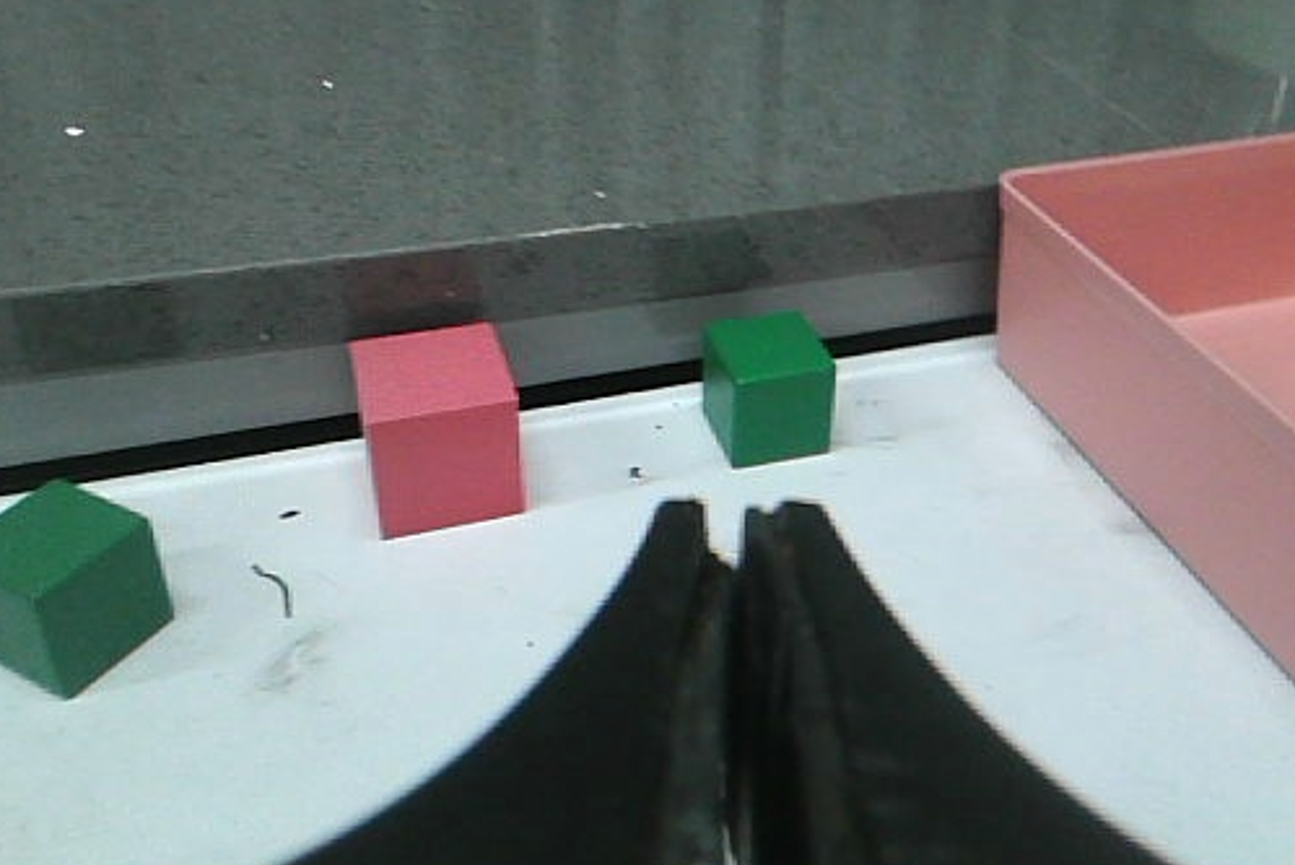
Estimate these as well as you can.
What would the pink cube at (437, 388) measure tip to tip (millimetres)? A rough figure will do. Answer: Around 82 mm long.
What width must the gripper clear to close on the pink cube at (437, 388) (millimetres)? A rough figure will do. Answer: I'd say 59 mm.
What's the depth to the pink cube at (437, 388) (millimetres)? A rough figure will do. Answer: The camera is 517 mm from the pink cube at (437, 388).
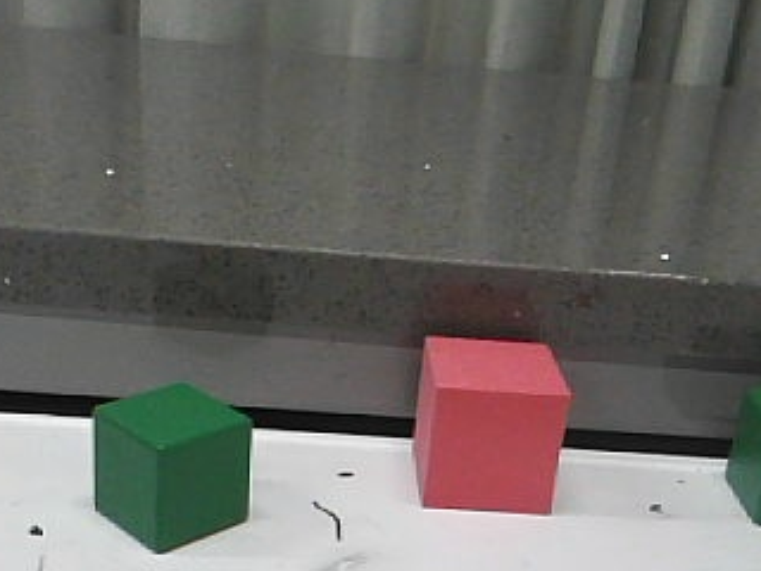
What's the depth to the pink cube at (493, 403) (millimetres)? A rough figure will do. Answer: The camera is 504 mm from the pink cube at (493, 403).
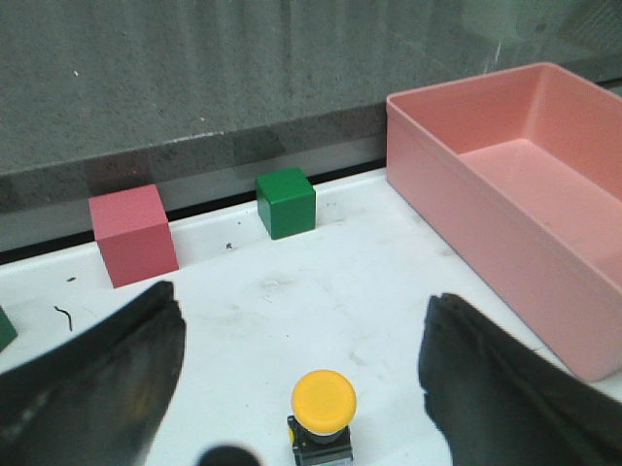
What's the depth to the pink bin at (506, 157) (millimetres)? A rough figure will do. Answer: The camera is 606 mm from the pink bin at (506, 157).
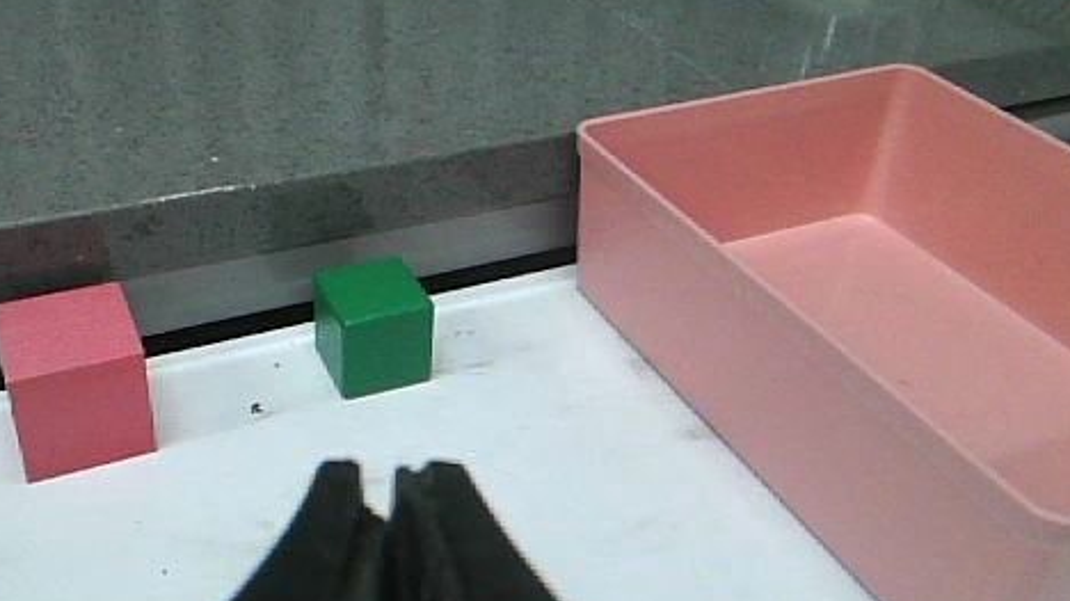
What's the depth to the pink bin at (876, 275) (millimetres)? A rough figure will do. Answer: The camera is 668 mm from the pink bin at (876, 275).
